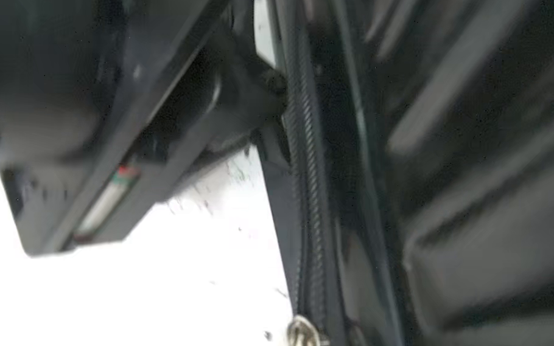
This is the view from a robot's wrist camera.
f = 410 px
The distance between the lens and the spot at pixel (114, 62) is 9.5 centimetres.
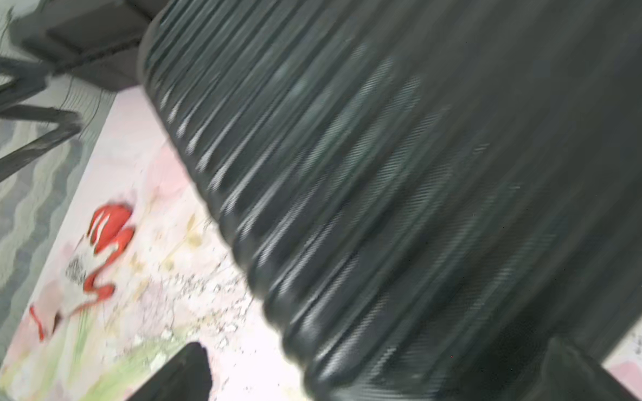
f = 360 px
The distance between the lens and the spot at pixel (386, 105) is 17.2 centimetres.
